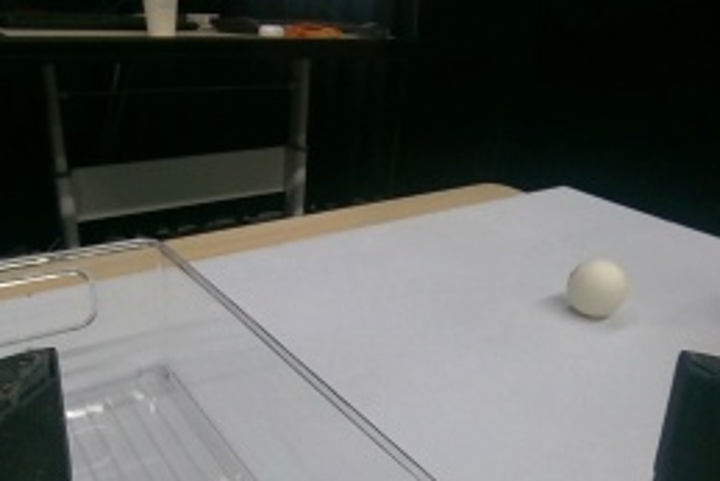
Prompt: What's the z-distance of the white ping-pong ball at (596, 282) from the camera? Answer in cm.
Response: 41.2 cm

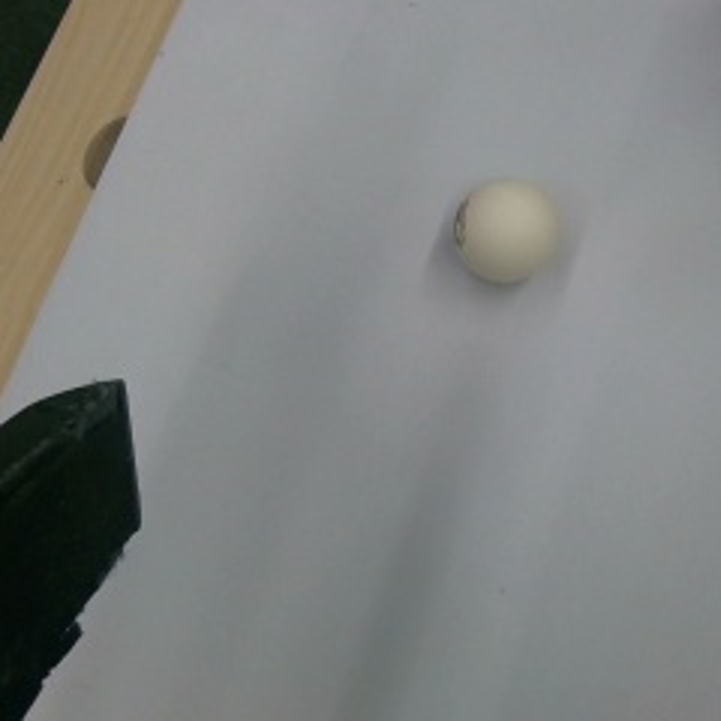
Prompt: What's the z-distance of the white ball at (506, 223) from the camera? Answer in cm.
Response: 23.9 cm

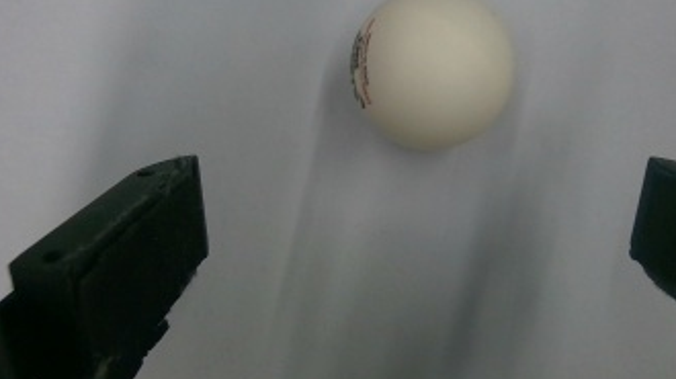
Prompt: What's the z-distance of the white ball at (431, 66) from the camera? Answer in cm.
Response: 9.6 cm

